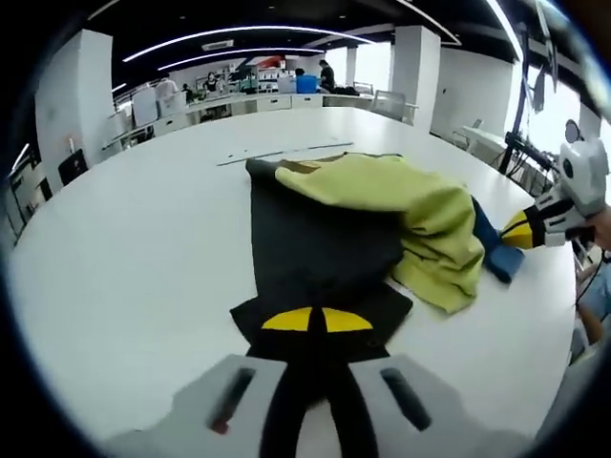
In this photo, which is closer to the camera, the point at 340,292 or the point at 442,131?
the point at 340,292

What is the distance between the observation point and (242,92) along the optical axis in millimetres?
4310

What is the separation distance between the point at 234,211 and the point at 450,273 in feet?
0.755

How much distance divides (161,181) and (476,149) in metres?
2.571

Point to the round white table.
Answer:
(134,258)

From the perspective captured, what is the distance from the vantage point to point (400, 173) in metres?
0.170

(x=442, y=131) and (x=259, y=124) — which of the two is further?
(x=442, y=131)

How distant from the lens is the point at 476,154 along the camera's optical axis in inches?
63.14

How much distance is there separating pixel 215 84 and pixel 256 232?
6.227 m

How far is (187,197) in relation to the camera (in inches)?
9.70

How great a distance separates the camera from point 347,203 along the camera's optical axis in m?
0.179

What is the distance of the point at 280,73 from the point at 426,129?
418.8cm

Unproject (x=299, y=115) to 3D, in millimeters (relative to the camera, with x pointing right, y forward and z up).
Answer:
(-59, 697, 422)

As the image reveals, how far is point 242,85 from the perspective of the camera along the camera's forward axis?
14.266 ft

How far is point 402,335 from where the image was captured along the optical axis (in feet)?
0.386

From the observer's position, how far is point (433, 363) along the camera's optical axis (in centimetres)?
9.7

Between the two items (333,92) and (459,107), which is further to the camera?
(459,107)

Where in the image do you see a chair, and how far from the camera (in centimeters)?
[391, 100], 229.0 centimeters

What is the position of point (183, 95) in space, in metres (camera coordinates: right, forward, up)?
(-1.411, 1.494, 1.396)
